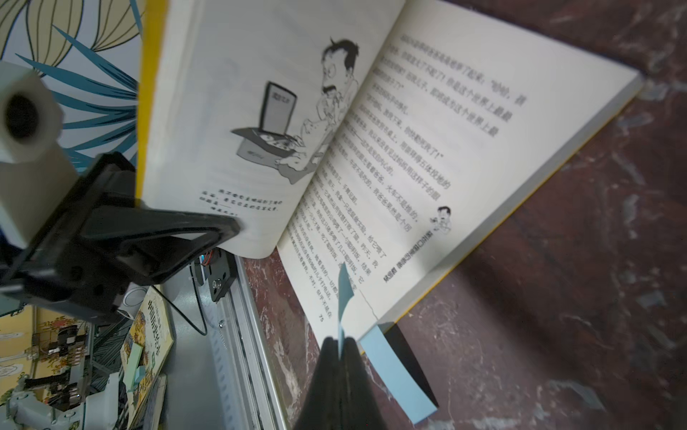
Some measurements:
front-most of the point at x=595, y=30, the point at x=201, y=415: the point at x=595, y=30
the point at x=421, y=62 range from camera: 14.8 centimetres
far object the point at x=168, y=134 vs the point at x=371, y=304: the point at x=371, y=304
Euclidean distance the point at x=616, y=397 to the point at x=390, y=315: 9.7 centimetres
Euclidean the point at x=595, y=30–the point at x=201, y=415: 54.5 centimetres
